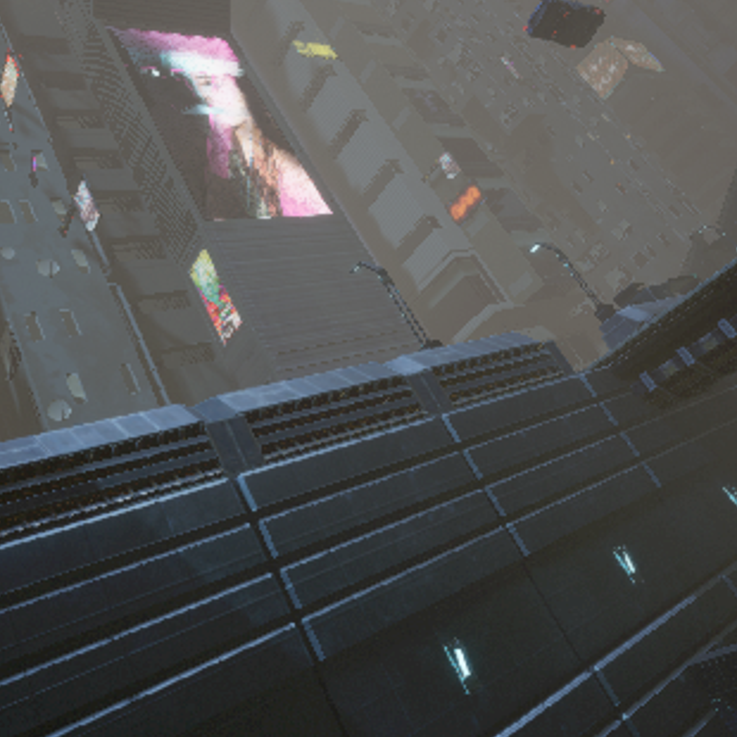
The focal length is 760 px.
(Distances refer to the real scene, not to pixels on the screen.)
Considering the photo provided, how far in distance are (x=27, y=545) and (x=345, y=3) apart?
68.9 meters

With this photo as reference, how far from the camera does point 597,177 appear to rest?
238 feet

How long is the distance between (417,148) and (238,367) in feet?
122

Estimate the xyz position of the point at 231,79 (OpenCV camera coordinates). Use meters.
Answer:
(-8.55, -18.09, 45.15)

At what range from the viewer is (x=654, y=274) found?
232 feet

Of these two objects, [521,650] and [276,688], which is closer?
[276,688]

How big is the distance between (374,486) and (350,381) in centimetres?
314

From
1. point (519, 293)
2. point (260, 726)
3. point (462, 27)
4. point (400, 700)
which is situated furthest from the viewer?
point (462, 27)

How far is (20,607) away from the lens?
11325 millimetres

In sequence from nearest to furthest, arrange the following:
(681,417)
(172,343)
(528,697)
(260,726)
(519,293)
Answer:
(260,726)
(528,697)
(681,417)
(172,343)
(519,293)

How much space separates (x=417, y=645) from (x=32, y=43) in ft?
130

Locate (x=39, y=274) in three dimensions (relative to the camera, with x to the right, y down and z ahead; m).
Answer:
(-13.63, -3.90, 29.60)

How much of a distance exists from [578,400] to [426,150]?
45.5 m

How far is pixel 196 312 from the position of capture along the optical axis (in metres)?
35.2

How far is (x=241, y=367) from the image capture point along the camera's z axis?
3349 cm

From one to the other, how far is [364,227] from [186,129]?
1833 cm

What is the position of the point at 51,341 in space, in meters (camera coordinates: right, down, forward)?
(-12.45, -1.10, 28.32)

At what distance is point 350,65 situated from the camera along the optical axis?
6774cm

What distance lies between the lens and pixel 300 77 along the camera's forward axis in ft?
224

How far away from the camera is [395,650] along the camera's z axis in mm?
14967

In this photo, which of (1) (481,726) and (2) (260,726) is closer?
(2) (260,726)

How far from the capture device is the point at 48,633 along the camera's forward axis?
1138 cm

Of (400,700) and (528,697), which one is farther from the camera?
(528,697)
